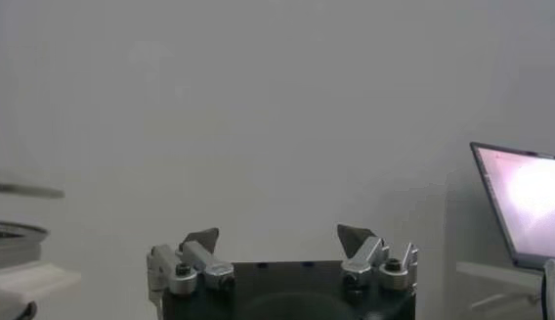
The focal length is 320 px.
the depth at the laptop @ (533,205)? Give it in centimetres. 62.6 cm
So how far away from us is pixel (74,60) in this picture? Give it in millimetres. 546 mm
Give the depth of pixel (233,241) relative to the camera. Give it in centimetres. 59.7 cm
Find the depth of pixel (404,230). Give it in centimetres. 67.6 cm
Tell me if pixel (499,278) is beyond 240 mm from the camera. Yep
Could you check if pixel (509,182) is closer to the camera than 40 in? Yep
